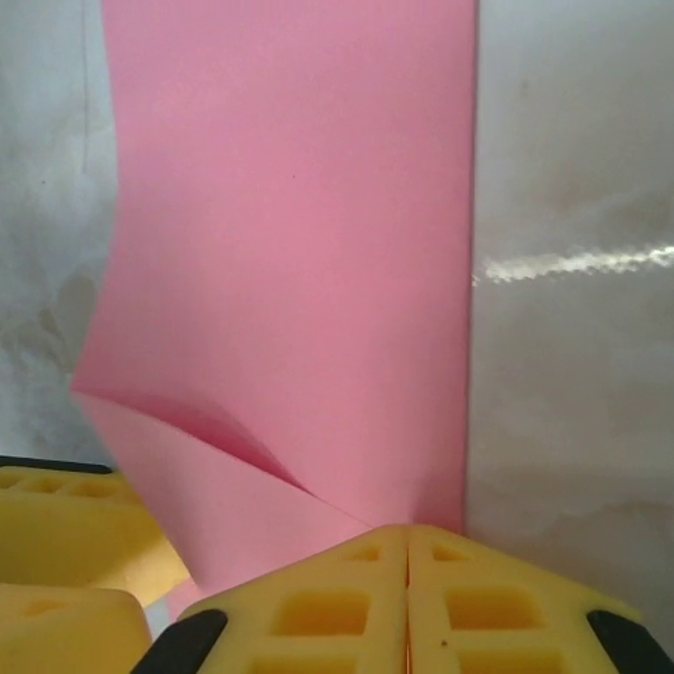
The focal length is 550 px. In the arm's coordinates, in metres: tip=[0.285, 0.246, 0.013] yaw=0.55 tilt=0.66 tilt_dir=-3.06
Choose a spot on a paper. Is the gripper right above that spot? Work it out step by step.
Paper: pixel (271, 379)
Spot straight below the gripper: (428, 538)
Error right in the image ≈ -0.037 m
Error up in the image ≈ 0.024 m
Image right, in the arm's axes = (cos(yaw), sin(yaw)) = (cos(0.55), sin(0.55)) = (0.853, 0.523)
Image up, in the arm's axes = (-sin(yaw), cos(yaw)) = (-0.523, 0.853)
Move = error right · image right + error up · image up = -0.037 · (0.853, 0.523) + 0.024 · (-0.523, 0.853) = (-0.044, 0.001) m
New position = tip + move = (0.285, 0.246) + (-0.044, 0.001) = (0.241, 0.247) m
Distance to move = √((-0.044)² + 0.001²) = 0.044 m
Lined up (within 0.02 m)? 0.044 ≥ 0.02, so no
